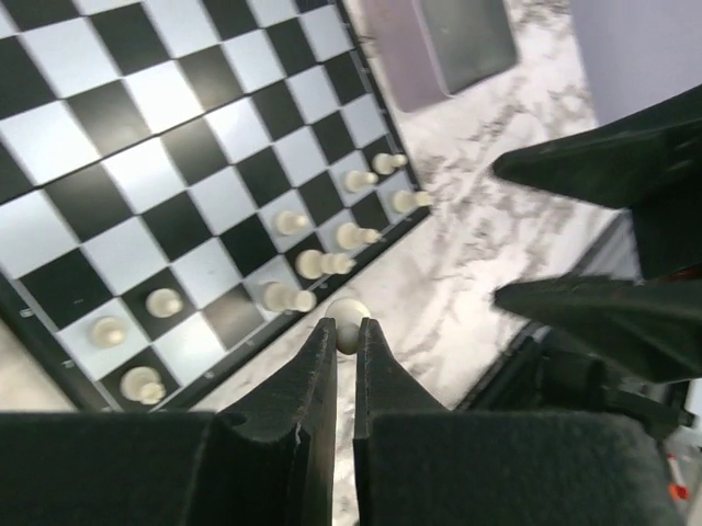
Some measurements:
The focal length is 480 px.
Depth to the spot at pixel (19,186), please.
a: 22.9 centimetres
b: 94.1 centimetres
c: 46.5 centimetres
d: 11.3 centimetres
-> a: 22.9 centimetres
camera to the spot at pixel (411,140) distance pls
a: 73.4 centimetres
b: 40.4 centimetres
c: 12.2 centimetres
d: 22.2 centimetres
-> b: 40.4 centimetres
How much is the distance from the spot at pixel (253,22) to the spot at pixel (499,391)?
a: 183.2 centimetres
b: 39.7 centimetres
c: 18.5 centimetres
d: 85.3 centimetres
-> b: 39.7 centimetres
Which is closer to where the photo was taken from, the spot at pixel (499,391) or the spot at pixel (347,90)?
a: the spot at pixel (499,391)
b: the spot at pixel (347,90)
-> b: the spot at pixel (347,90)
Out of the spot at pixel (260,91) and the spot at pixel (143,33), which one is the farther away?
a: the spot at pixel (260,91)
b: the spot at pixel (143,33)
-> a: the spot at pixel (260,91)
What depth does the camera see the spot at pixel (253,22) at?
a: 5.1 centimetres
b: 29.9 centimetres
c: 16.6 centimetres
d: 9.2 centimetres
-> b: 29.9 centimetres
Checking: how far is the spot at pixel (347,90) from the spot at pixel (411,140)?
a: 4.3 centimetres
b: 8.5 centimetres
-> b: 8.5 centimetres
How much is the distance from the spot at pixel (260,91) to the spot at pixel (143,33)?
a: 7.1 centimetres
b: 13.6 centimetres
c: 3.7 centimetres
-> a: 7.1 centimetres
